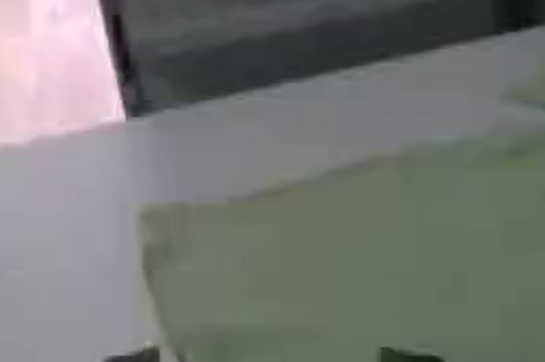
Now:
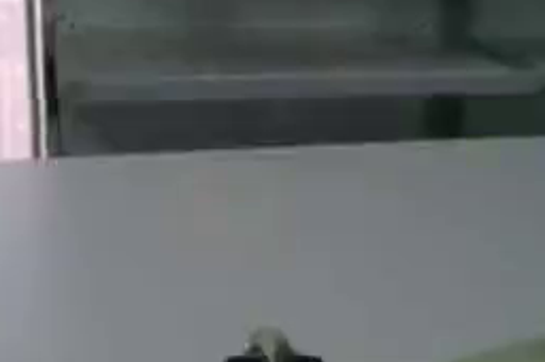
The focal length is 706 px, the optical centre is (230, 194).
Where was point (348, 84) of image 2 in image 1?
out of view
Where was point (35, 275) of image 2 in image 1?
[113, 220]
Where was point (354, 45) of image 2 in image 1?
out of view
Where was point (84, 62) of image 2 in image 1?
[150, 19]
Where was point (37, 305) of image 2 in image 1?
[116, 242]
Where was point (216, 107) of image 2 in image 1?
[282, 34]
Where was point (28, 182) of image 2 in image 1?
[104, 144]
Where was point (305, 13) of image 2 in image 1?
out of view
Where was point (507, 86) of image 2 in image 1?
out of view
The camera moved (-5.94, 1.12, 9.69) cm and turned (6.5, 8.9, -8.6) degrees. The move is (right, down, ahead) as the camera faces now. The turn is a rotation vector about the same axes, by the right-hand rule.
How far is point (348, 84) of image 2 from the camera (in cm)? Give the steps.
Same point in image 1: out of view, so can't triangulate
Depth ≈ 120.5 cm
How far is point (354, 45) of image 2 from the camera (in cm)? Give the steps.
Same point in image 1: out of view, so can't triangulate
Depth ≈ 143.4 cm
